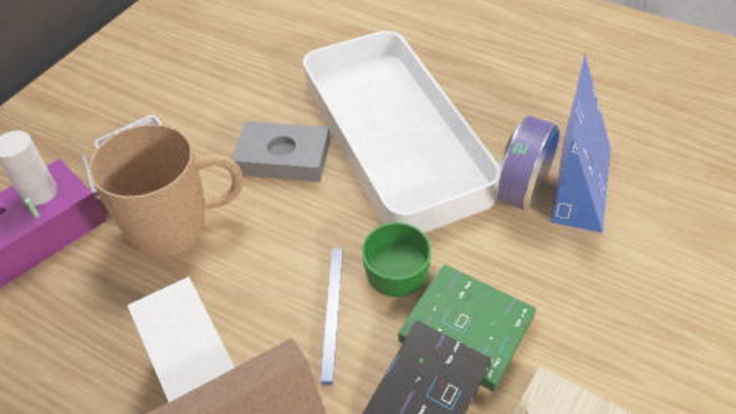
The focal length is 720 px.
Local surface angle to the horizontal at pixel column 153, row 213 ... 89°
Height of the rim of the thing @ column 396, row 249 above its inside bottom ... 2.5 centimeters
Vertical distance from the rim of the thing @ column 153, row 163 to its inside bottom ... 8.9 centimeters
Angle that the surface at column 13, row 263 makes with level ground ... 90°
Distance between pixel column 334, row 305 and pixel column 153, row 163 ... 21.8 centimeters
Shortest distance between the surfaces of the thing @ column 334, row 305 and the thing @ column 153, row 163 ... 10.0 centimeters
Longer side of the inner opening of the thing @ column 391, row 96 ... 24.9 centimeters
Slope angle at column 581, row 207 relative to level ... 90°
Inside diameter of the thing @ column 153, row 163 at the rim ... 8.1 centimeters
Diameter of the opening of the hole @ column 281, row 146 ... 2.8 centimeters
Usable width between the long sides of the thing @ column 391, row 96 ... 11.2 centimeters
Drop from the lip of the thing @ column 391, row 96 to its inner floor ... 3.2 centimeters
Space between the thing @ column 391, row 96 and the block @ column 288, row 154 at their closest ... 0.6 centimeters
